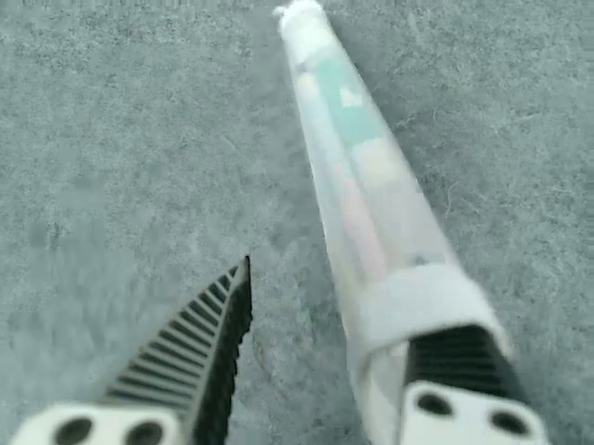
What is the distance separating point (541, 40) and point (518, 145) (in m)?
0.08

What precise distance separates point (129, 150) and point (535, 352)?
0.983 feet

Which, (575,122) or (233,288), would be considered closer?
(233,288)

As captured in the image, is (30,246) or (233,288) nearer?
(233,288)

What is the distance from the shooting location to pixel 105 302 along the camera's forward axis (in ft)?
0.86

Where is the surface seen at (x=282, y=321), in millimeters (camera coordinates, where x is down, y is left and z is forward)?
(61, 10, 268)

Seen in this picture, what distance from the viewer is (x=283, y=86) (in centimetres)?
27.8

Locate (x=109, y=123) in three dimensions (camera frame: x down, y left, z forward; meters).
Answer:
(-0.066, 0.120, 0.270)

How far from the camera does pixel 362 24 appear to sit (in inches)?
11.50

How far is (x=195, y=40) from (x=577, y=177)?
0.28m

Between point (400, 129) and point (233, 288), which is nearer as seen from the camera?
point (233, 288)

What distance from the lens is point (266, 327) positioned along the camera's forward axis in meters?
0.27

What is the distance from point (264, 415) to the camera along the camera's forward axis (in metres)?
0.27

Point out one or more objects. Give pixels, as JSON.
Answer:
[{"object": "stationery", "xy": [357, 139]}]

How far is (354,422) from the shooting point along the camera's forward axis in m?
0.27

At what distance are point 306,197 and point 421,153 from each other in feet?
0.28

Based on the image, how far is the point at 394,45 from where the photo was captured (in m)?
0.29

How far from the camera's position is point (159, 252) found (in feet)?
0.87
